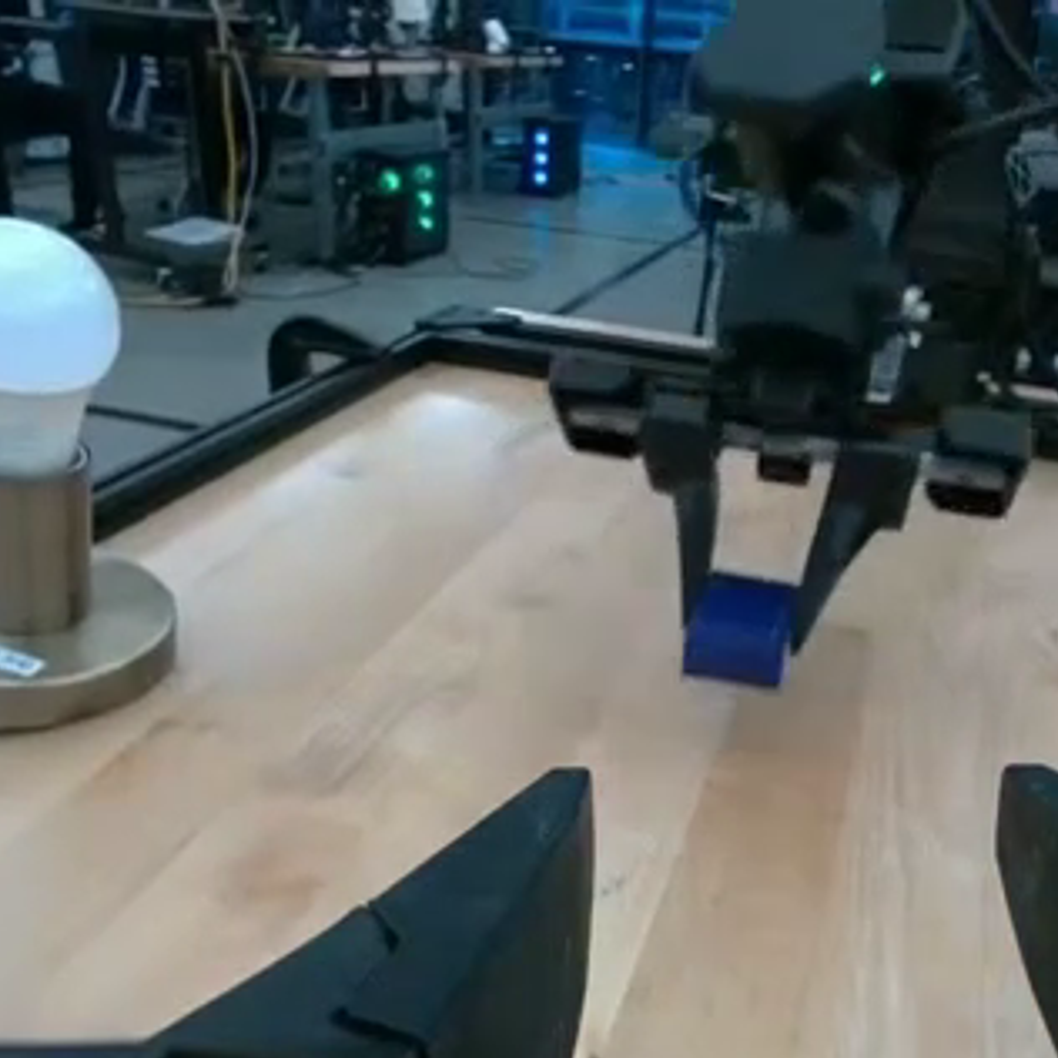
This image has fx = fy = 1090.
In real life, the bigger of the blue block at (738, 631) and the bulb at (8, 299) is the bulb.
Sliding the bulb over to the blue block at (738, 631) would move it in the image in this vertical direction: down.
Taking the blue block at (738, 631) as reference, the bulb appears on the left side in the photo.
